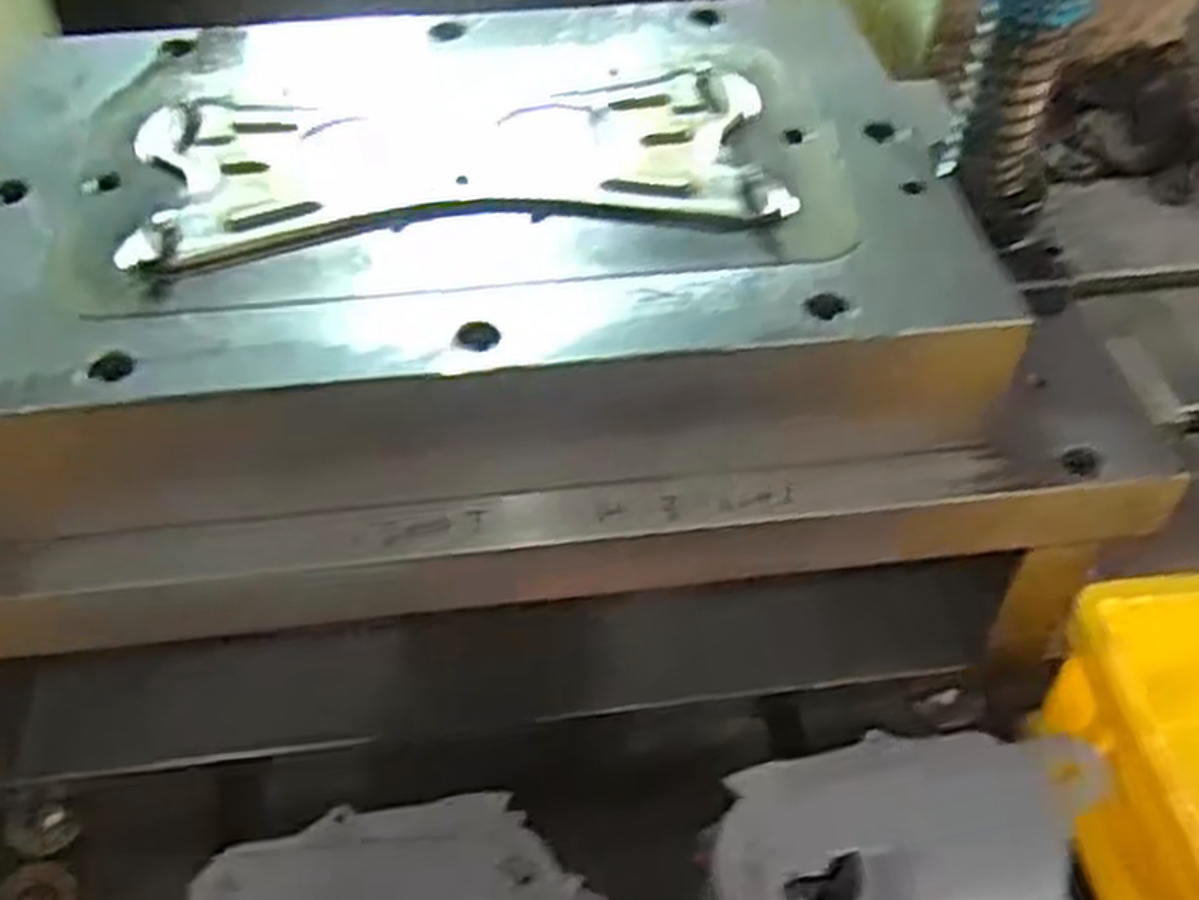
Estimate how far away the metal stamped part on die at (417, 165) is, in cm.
55.6
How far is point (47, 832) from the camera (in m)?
0.606
